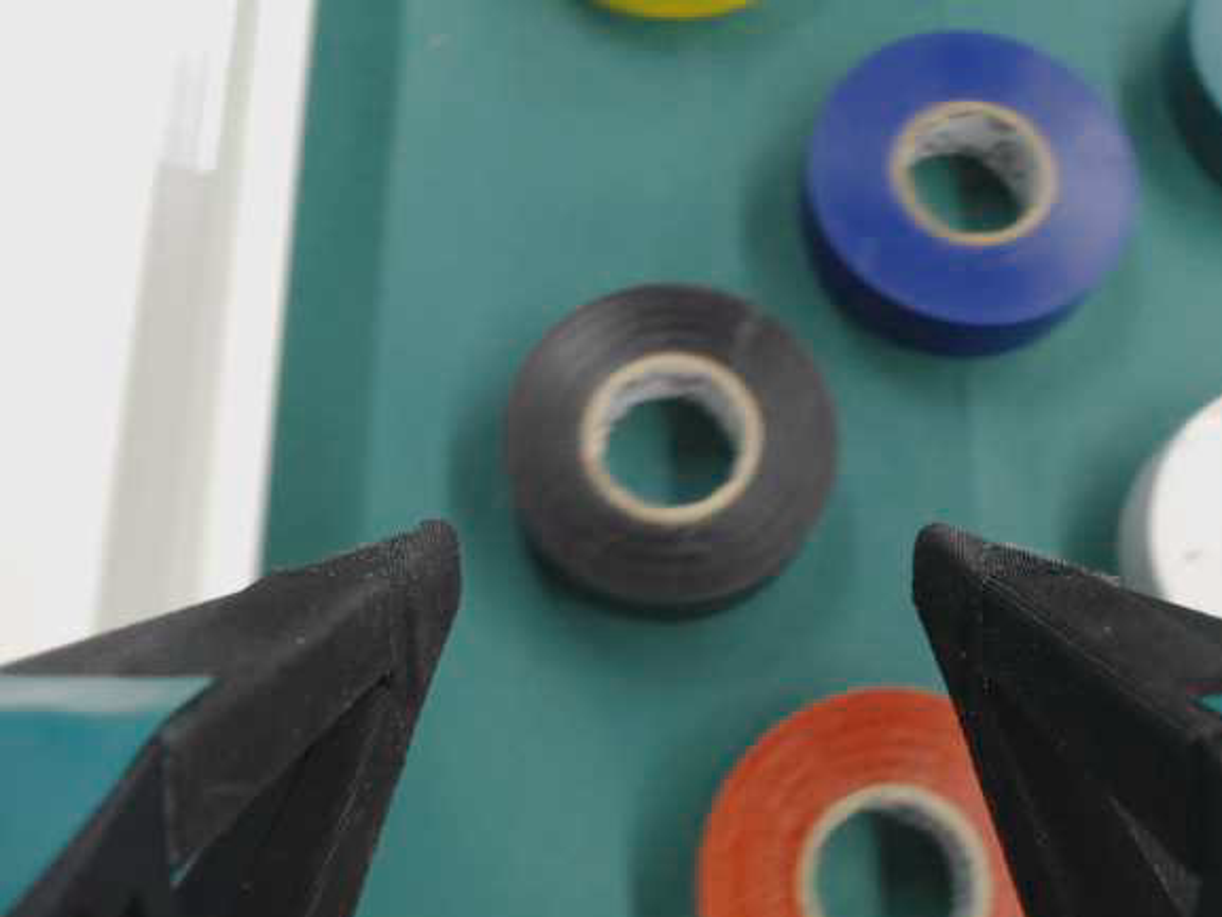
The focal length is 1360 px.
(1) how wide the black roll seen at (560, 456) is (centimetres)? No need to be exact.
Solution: 7 cm
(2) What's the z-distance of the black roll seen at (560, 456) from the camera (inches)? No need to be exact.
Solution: 11 in
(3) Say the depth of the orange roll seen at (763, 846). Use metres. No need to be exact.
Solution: 0.26 m
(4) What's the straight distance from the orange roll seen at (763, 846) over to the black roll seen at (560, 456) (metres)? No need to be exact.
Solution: 0.09 m
